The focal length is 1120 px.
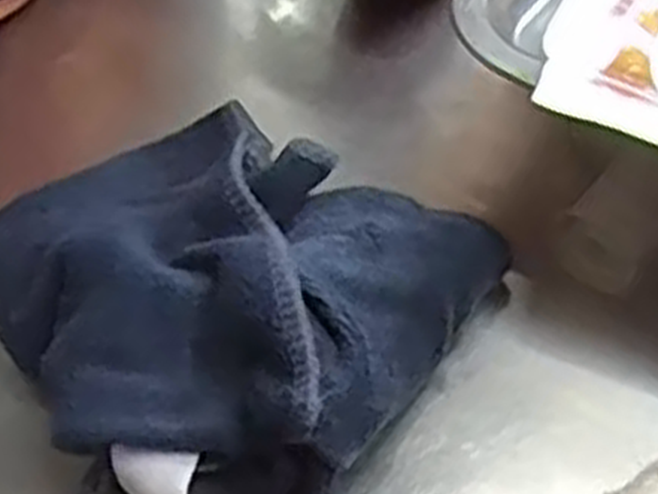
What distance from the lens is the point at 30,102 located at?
492mm

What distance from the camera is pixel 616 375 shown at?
362mm

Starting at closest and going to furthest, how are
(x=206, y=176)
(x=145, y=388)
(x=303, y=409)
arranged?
(x=303, y=409) < (x=145, y=388) < (x=206, y=176)

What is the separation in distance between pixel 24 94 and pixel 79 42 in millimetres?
33

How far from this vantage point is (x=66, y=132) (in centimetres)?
51.4

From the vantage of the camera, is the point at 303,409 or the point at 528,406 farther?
the point at 528,406

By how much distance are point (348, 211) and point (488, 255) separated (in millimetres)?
49

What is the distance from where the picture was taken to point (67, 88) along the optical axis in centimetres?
49.9

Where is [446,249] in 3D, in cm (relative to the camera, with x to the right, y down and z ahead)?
(3.7, 0.1, 35.4)

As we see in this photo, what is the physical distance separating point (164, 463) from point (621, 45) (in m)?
0.199

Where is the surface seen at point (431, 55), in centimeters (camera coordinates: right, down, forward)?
(4.3, -8.0, 46.9)

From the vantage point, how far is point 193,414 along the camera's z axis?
329mm

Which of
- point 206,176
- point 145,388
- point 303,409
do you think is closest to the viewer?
point 303,409

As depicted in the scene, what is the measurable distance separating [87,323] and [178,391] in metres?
0.037

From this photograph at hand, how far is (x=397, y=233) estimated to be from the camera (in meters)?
0.350

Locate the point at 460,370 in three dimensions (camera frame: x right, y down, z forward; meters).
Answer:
(0.043, 0.040, 0.364)

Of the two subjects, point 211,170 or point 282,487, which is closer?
point 282,487

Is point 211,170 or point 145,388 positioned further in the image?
point 211,170

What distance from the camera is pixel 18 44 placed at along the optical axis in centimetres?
49.3

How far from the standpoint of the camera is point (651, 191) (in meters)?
0.357

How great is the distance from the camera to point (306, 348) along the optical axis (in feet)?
1.029

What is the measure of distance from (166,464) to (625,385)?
14.8cm

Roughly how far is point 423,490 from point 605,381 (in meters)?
0.071
